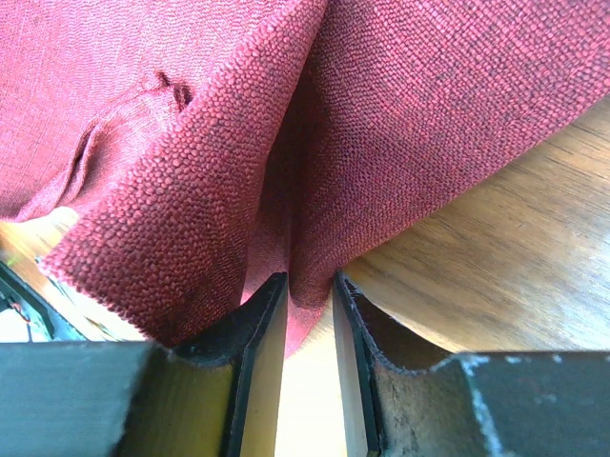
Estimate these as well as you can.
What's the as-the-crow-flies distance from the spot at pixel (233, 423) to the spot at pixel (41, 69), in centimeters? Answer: 19.8 centimeters
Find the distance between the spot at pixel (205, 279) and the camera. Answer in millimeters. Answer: 87 millimeters
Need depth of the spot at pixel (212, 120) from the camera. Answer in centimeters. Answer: 7.7 centimeters
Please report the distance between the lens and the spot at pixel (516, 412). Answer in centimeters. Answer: 3.0 centimeters
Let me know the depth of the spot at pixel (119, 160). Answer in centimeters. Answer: 18.2 centimeters
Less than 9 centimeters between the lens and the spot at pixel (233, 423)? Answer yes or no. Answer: Yes
